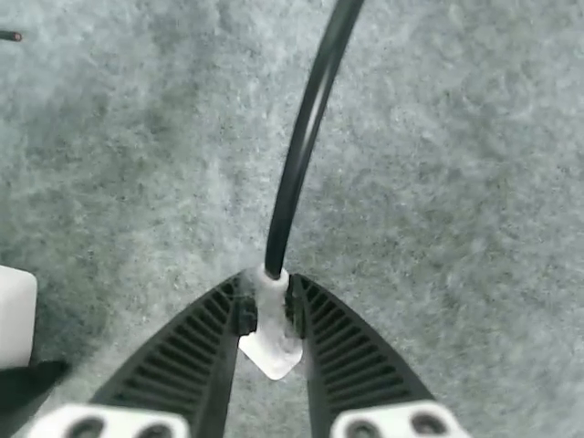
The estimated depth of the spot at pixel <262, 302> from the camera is 0.128 m.
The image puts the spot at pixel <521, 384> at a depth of 0.177 m.
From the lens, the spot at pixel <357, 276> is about 0.171 m away.
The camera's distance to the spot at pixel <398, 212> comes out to 0.170 m.
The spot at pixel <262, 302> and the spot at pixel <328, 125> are 0.078 m apart.
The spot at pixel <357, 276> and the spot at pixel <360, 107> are 0.069 m apart.
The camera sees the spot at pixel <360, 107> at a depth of 0.167 m.
